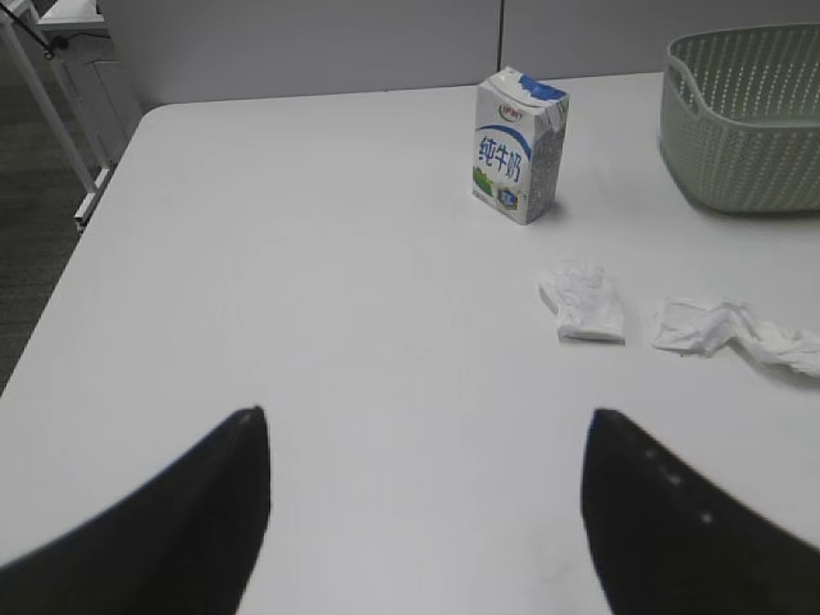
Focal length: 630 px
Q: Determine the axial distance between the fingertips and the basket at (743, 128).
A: 375 millimeters from the fingertips.
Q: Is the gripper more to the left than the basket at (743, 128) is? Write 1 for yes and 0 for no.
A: 1
